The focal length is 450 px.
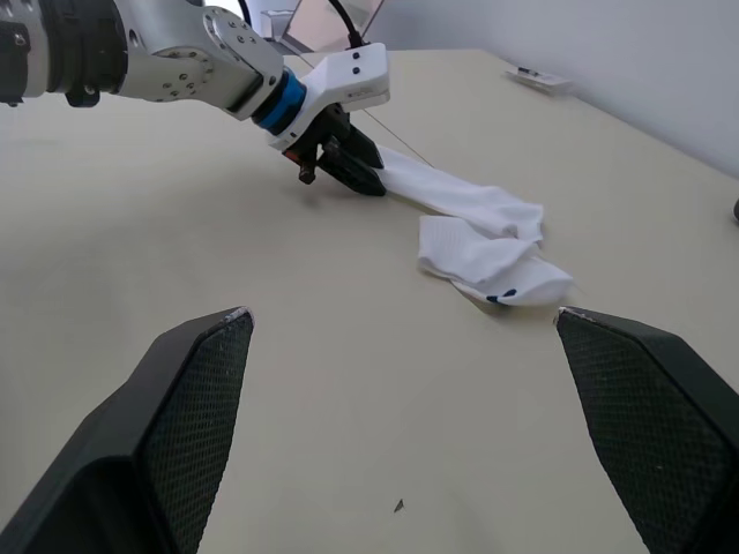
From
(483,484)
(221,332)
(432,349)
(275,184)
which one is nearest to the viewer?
(221,332)

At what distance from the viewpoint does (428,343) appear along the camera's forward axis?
0.970 feet

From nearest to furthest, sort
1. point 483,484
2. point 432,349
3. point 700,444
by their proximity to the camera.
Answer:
point 700,444 < point 483,484 < point 432,349

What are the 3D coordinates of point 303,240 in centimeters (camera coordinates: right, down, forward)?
(-5.0, -2.6, 35.6)

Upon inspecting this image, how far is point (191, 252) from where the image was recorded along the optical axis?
327 mm

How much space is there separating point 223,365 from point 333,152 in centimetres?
33.8

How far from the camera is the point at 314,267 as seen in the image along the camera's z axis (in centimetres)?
33.5

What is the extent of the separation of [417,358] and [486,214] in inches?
7.57

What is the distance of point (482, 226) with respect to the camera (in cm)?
40.4

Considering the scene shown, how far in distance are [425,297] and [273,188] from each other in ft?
0.564

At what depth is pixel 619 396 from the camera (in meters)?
0.079

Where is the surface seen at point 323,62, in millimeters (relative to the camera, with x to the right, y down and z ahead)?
(-36, -179, 381)

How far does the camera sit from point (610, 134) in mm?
645

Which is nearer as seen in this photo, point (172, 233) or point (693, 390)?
point (693, 390)

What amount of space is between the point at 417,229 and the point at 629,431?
32.0cm

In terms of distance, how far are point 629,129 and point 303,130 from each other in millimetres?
542

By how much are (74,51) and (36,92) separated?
0.035 metres

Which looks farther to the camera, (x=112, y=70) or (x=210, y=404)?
(x=112, y=70)

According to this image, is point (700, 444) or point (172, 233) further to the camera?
point (172, 233)

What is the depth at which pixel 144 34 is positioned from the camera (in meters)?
0.281

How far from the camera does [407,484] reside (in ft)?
0.725

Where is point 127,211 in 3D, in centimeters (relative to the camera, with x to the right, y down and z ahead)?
(-18.6, -4.9, 35.0)

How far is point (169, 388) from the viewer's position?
0.064 m
